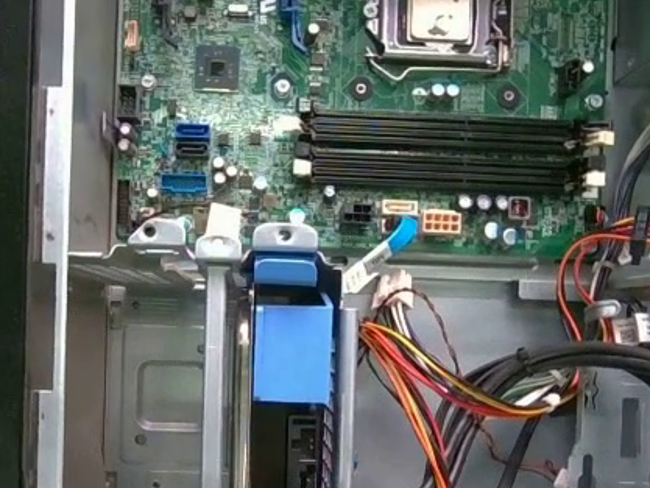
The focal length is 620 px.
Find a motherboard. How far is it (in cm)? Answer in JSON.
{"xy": [345, 89], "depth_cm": 31.3}
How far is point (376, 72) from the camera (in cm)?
31.3
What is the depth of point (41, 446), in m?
0.158
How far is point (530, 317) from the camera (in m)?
0.328
